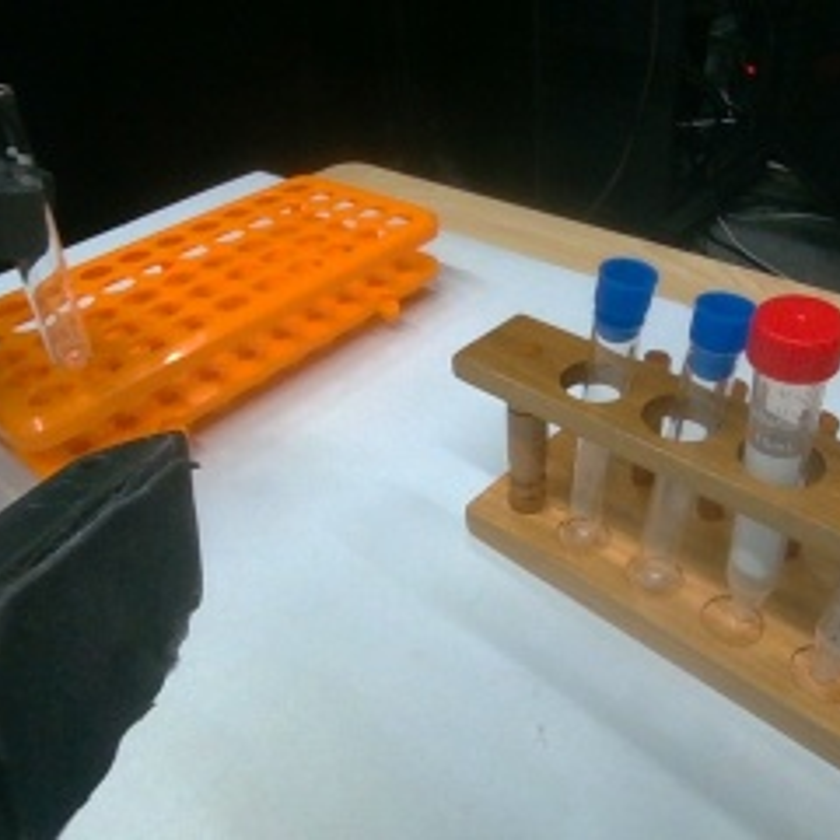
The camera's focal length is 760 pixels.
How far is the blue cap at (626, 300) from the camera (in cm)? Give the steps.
True size ≈ 2.2 cm
Endpoints: (626, 260), (626, 341)
Apparent size = 341 - 260 = 81 px
Depth = focal length * true size / apparent size = 760 * 2.2 / 81 = 20.6 cm
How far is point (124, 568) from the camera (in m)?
0.07
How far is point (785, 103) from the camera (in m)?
1.91
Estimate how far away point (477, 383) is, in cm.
24.7
